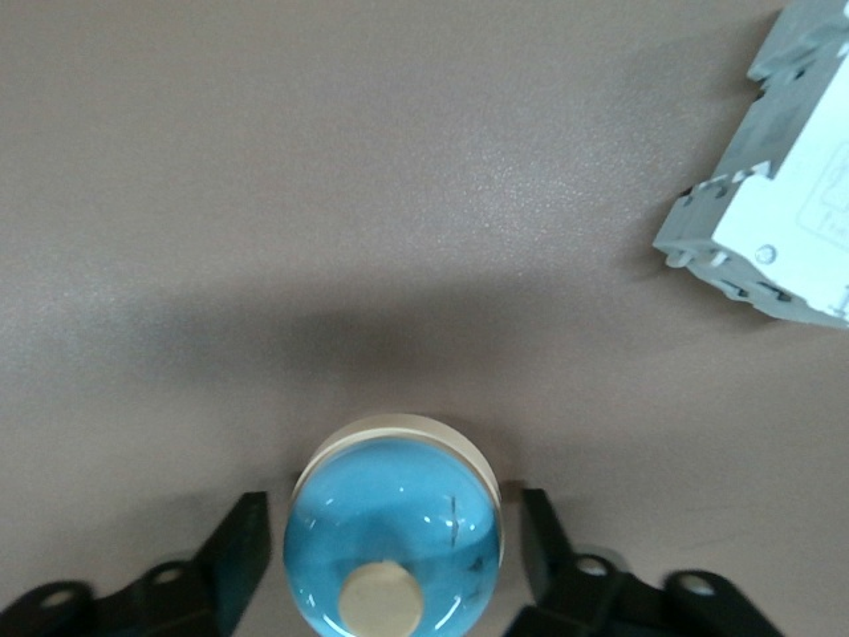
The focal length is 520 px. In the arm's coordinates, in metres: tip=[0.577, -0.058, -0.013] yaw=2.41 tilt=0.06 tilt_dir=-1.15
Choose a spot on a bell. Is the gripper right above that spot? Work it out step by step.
Bell: pixel (393, 519)
Going straight down, the gripper lands at: (393, 507)
Offset right in the picture ≈ 0.005 m
Offset up in the picture ≈ 0.017 m (measured in the arm's xy plane; from this camera angle, the point appears below the landing spot)
Picture right, in the arm's axes = (cos(yaw), sin(yaw)) = (cos(2.41), sin(2.41)) = (-0.744, 0.668)
Picture up, in the arm's axes = (-sin(yaw), cos(yaw)) = (-0.668, -0.744)
Move = offset right * picture right + offset up * picture up = 0.005 * (-0.744, 0.668) + 0.017 * (-0.668, -0.744) = (-0.015, -0.009) m
Goal = tip + move = (0.577, -0.058) + (-0.015, -0.009) = (0.562, -0.067) m
Distance to move = sqrt((-0.015)^2 + (-0.009)^2) = 0.017 m
Lined up (within 0.02 m)? 0.017 < 0.02, so yes
